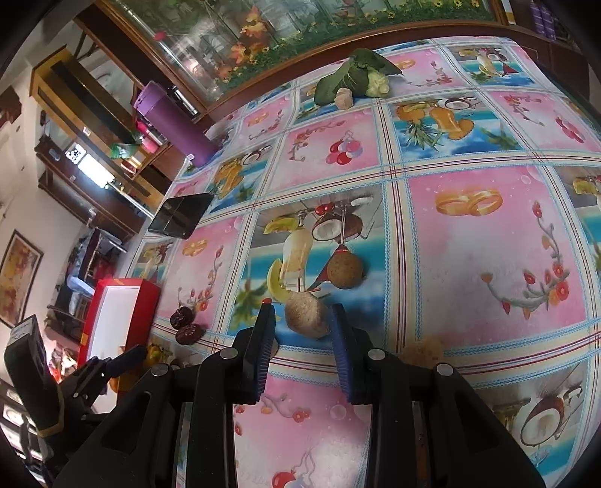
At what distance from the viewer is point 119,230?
118.25 inches

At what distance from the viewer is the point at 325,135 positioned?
25.4 cm

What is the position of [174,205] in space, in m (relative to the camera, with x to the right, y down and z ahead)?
(-0.216, -0.079, 0.357)

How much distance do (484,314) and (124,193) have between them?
2.565m

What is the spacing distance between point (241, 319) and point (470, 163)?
0.226 m

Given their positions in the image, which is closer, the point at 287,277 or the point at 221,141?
the point at 287,277

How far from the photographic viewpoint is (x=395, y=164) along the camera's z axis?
0.578ft

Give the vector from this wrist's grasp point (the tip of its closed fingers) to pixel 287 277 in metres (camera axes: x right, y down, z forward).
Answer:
(-0.010, -0.016, 0.046)

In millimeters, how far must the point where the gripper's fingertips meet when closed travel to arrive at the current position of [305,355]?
31

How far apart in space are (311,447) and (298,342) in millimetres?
71

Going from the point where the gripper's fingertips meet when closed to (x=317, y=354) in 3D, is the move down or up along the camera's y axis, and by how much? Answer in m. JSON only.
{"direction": "down", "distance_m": 0.028}

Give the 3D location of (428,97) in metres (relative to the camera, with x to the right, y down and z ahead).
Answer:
(0.160, -0.189, 0.204)

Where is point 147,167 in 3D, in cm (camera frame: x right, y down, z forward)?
(-139.4, -76.5, 169.1)

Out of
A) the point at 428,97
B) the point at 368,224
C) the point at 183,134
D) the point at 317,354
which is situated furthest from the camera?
the point at 183,134

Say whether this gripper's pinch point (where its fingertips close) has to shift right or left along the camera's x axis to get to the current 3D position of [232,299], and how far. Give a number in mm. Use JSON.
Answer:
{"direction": "left", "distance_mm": 58}

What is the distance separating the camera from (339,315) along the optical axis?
0.106 m

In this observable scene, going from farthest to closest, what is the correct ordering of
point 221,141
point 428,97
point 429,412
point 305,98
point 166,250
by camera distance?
point 221,141
point 305,98
point 166,250
point 428,97
point 429,412

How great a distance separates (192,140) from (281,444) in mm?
493

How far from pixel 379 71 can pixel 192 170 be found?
0.413 meters

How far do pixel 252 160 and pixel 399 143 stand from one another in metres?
0.209

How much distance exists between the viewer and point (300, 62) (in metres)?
0.834

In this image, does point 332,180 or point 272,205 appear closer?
point 332,180

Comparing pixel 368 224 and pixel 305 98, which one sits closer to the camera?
pixel 368 224

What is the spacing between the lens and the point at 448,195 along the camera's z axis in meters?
0.138

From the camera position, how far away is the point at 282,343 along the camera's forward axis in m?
0.148

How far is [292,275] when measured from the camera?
173mm

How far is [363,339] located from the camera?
3.54 inches
